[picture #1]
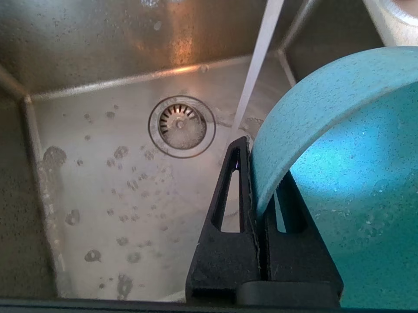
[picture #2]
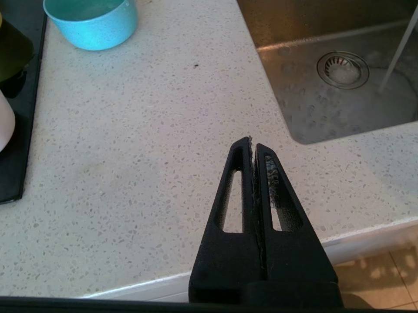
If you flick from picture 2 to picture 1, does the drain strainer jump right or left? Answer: Left.
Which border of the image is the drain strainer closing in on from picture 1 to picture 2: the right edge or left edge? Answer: Right edge.
